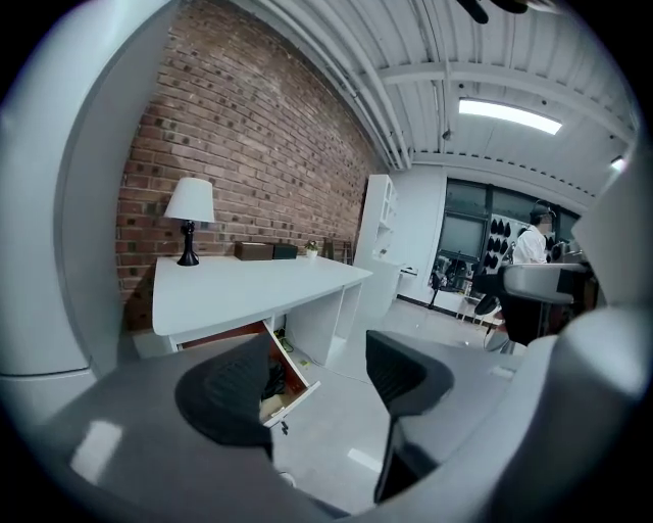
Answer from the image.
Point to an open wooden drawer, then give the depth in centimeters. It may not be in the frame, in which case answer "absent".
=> (296,379), 40.8 centimeters
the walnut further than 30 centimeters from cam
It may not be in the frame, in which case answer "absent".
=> absent
